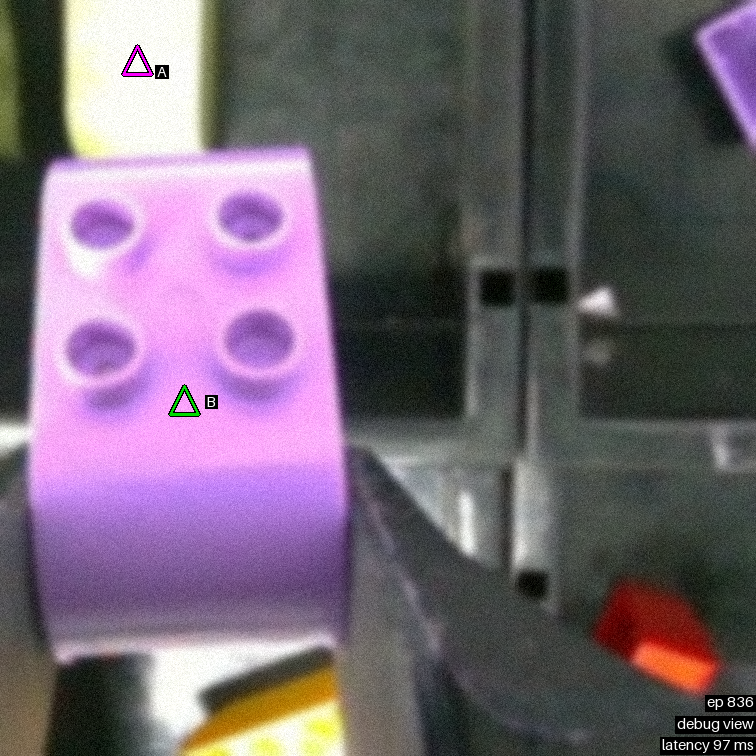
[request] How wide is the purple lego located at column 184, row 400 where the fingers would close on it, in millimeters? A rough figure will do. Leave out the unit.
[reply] 33
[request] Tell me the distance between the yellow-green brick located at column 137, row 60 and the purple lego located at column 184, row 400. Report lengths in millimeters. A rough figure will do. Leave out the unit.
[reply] 160
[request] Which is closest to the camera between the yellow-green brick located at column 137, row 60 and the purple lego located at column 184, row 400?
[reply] purple lego
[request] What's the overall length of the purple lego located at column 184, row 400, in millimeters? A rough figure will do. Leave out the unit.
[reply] 59
